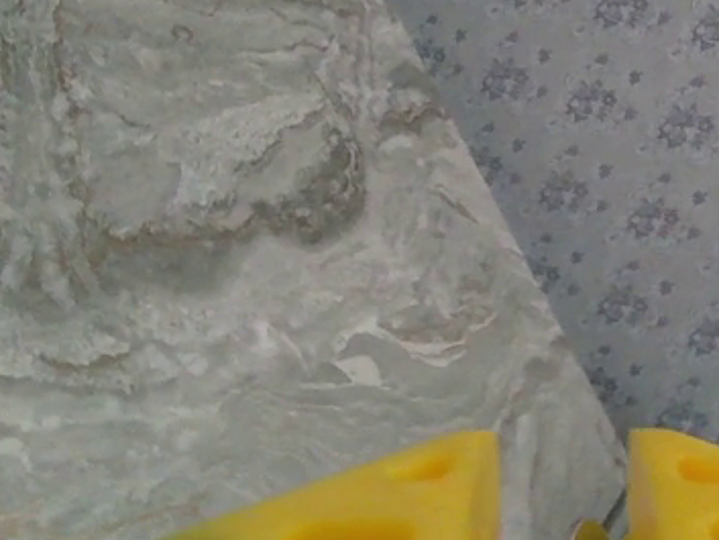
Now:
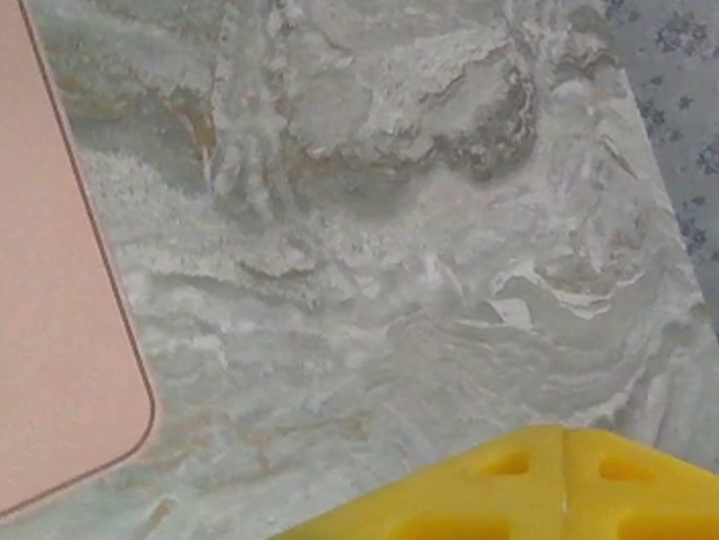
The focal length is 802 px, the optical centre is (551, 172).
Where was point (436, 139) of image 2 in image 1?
[256, 206]
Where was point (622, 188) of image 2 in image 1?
[463, 234]
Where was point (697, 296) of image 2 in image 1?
[556, 330]
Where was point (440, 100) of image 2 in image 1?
[257, 167]
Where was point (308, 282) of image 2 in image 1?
[123, 367]
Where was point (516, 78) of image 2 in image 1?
[337, 138]
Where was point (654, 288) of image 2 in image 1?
[510, 327]
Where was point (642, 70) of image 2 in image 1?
[473, 120]
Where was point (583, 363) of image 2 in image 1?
[443, 412]
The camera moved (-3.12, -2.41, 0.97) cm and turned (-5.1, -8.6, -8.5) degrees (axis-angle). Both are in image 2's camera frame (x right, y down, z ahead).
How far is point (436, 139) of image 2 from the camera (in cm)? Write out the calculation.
Same point in image 1: (256, 206)
Lens distortion: small
Without the rotation = (256, 206) rotated by (5.1, 8.6, 8.5) degrees = (389, 101)
Parallax in x = 389 - 436 = -47 px
Pixels from centre = 389 - 551 = -162 px
Depth = (focal length * move right - pixels from centre * move ahead) / parallax = (802 * (-3.12) - (-162) * 0.97) / (-47) = (-2502.24 - (-157.14)) / (-47) = -2345.1 / (-47) = 49.9 cm
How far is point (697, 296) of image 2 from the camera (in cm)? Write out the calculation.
Same point in image 1: (556, 330)
Lens distortion: small
Without the rotation = (556, 330) rotated by (5.1, 8.6, 8.5) degrees = (658, 266)
Parallax in x = 658 - 697 = -39 px
Pixels from centre = 658 - 551 = 107 px
Depth = (focal length * move right - pixels from centre * move ahead) / parallax = (802 * (-3.12) - 107 * 0.97) / (-39) = (-2502.24 - 103.79) / (-39) = -2606.03 / (-39) = 66.8 cm
